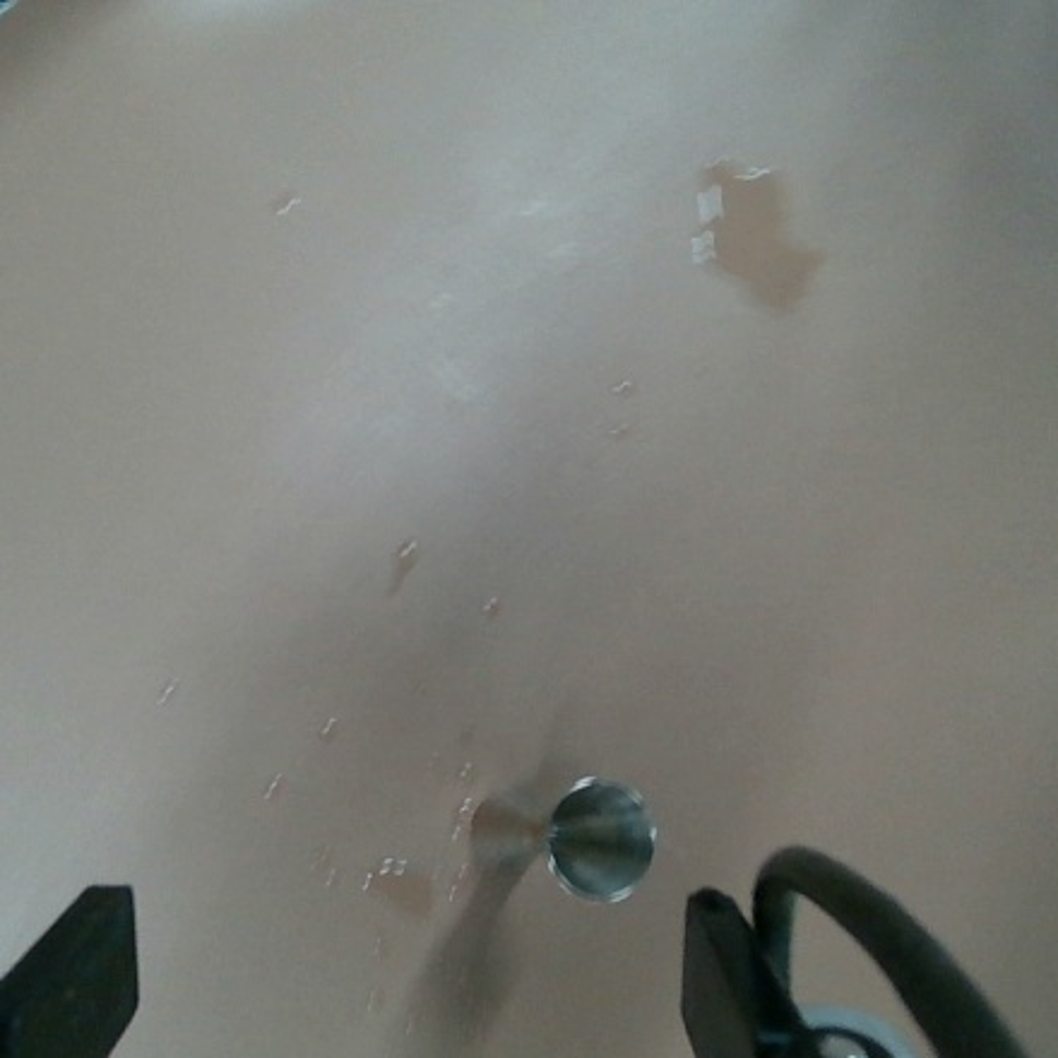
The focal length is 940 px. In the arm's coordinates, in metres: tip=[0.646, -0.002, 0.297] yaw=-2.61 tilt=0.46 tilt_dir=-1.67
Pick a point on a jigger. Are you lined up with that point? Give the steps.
Jigger: pixel (599, 837)
Going straight down, the gripper lands at: (274, 886)
Gap right in the image ~ 0.123 m
Gap up in the image ~ 0.019 m
Image right, in the arm's axes = (cos(yaw), sin(yaw)) = (cos(-2.61), sin(-2.61)) = (-0.862, -0.507)
Image up, in the arm's axes = (-sin(yaw), cos(yaw)) = (0.507, -0.862)
Move = gap right * image right + gap up * image up = 0.123 * (-0.862, -0.507) + 0.019 * (0.507, -0.862) = (-0.096, -0.079) m
Target = tip + move = (0.646, -0.002) + (-0.096, -0.079) = (0.550, -0.081) m
Length of the move = sqrt((-0.096)**2 + (-0.079)**2) = 0.124 m
Lined up (within 0.02 m)? 0.124 >= 0.02, so no
